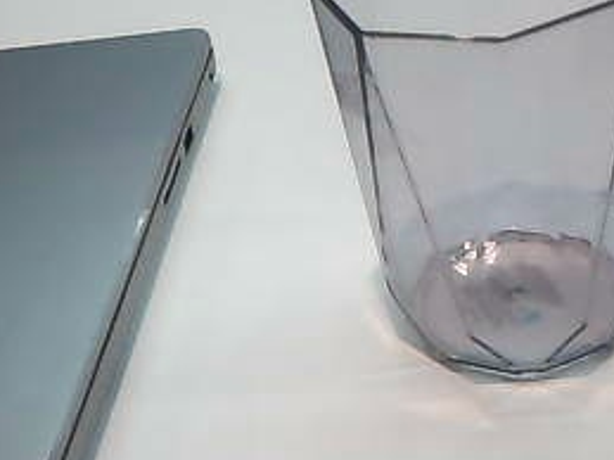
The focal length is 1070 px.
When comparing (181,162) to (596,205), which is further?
(181,162)

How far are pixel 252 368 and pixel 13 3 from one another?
0.31m

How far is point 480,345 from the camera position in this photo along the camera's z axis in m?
0.27

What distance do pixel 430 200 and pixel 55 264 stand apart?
0.416 ft

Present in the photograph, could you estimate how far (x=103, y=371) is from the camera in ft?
0.95

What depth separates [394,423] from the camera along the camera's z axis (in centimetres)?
27.2

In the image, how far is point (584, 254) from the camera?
0.25 m

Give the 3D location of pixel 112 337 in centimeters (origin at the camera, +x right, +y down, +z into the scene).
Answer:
(-5.4, 3.0, 29.8)

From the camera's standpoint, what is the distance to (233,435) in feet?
0.91

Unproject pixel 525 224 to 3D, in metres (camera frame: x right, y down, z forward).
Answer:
(0.049, -0.001, 0.244)

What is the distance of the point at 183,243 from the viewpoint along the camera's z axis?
1.147ft

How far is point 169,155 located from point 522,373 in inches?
5.65

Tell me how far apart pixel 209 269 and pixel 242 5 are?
18.7cm

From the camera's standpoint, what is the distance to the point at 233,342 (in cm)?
30.6

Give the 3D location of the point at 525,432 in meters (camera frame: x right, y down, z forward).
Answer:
(0.053, 0.049, 0.262)

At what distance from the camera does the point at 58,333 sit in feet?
0.96

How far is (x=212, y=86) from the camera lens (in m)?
0.43

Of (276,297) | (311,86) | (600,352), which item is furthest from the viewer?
(311,86)

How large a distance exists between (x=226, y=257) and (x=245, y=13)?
0.17m

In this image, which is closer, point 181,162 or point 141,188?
point 141,188

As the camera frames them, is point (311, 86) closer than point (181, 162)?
No

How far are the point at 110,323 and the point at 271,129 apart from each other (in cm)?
12.5

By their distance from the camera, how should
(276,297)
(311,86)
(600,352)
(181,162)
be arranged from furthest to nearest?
(311,86)
(181,162)
(276,297)
(600,352)
